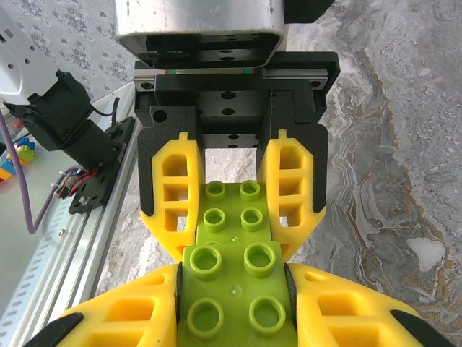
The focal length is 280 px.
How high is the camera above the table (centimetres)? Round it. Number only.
20

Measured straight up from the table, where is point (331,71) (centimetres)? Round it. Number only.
12

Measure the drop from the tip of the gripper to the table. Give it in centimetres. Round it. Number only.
11

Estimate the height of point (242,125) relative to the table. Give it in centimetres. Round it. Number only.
11

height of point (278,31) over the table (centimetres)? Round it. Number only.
17

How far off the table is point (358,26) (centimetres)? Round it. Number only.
0

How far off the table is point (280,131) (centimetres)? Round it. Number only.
12

